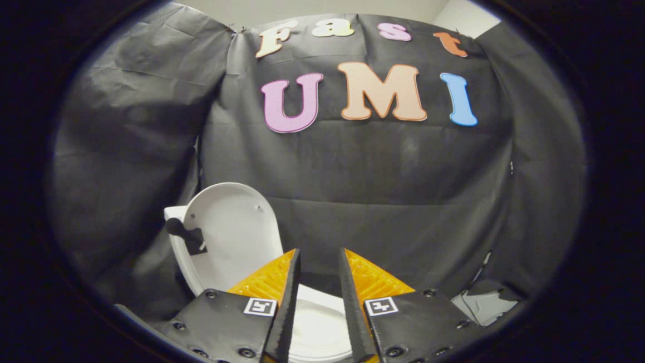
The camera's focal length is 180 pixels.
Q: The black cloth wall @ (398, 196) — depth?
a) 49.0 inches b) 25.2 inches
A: b)
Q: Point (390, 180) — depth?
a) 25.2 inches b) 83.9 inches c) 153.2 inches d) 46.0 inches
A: a)
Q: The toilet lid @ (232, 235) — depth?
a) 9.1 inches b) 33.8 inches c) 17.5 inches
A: c)
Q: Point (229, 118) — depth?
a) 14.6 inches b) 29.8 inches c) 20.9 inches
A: b)
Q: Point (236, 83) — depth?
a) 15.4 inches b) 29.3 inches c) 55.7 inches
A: b)
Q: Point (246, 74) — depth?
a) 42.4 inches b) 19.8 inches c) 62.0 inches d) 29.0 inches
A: d)
